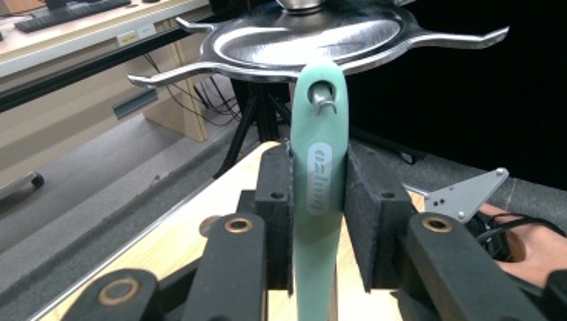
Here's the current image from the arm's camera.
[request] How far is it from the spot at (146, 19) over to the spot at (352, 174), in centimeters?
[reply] Approx. 162.1 cm.
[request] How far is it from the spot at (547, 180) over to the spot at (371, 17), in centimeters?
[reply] Approx. 164.4 cm.
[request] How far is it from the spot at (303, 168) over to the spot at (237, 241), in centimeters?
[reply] Approx. 4.7 cm.
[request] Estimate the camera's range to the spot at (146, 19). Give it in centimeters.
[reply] Approx. 145.5 cm.
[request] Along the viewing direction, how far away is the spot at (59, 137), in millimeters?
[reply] Approx. 1363 mm.
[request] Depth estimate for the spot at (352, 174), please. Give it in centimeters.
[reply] Approx. 9.6 cm.
